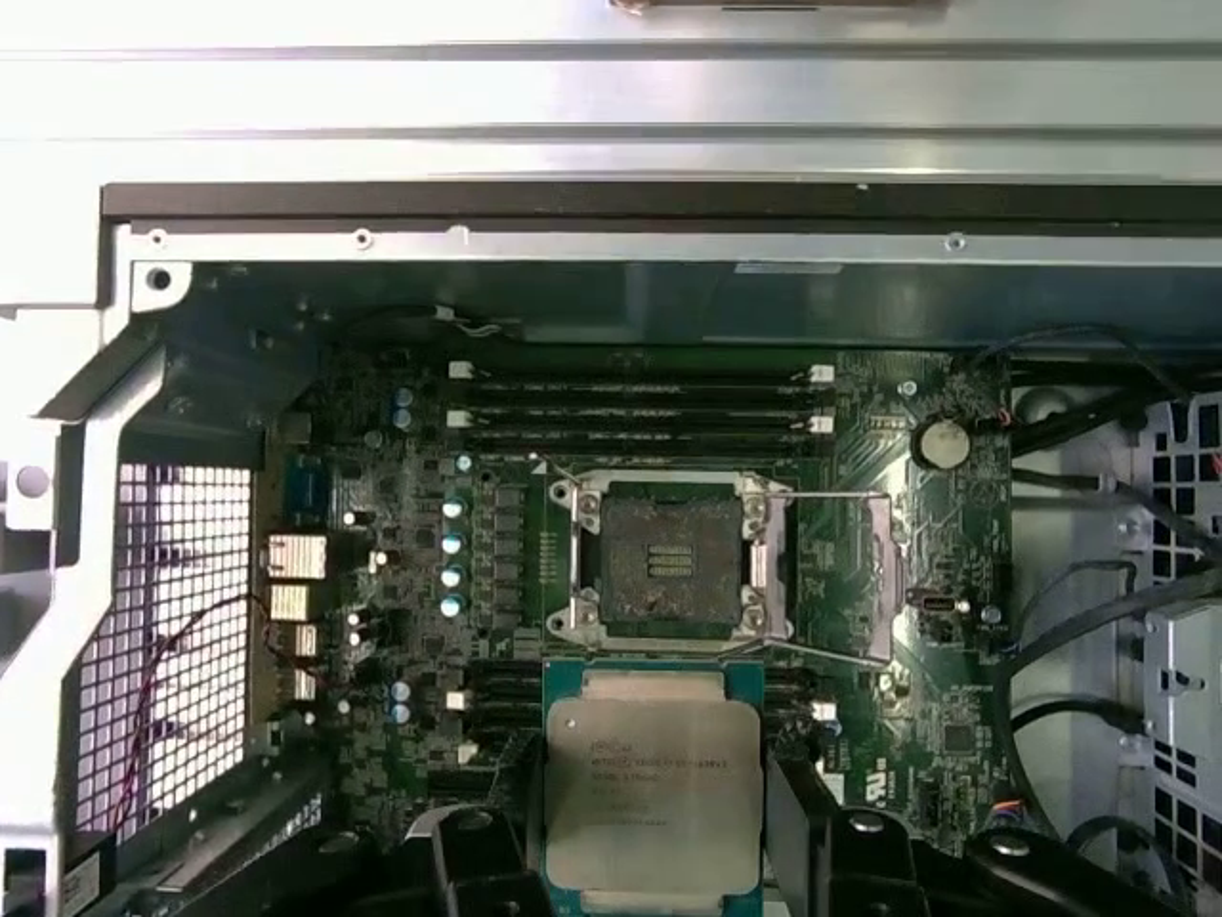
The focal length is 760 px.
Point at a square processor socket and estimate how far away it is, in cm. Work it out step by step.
Location: (673, 554)
Edge pixels: (602, 561), (741, 561)
Size in the image = 741 − 602 = 139 px
True size ≈ 5.8 cm
Distance from the camera = focal length × true size / size in the image = 760 × 5.8 / 139 = 31.7 cm
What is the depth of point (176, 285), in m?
0.181
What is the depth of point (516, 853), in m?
0.103
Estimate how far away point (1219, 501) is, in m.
0.285
